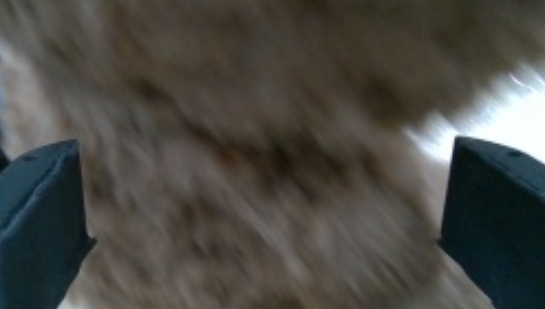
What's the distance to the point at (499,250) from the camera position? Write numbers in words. Three inches
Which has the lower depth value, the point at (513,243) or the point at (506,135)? The point at (513,243)
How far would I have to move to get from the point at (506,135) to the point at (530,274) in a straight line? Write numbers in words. Eight inches
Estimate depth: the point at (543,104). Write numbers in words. Eleven inches
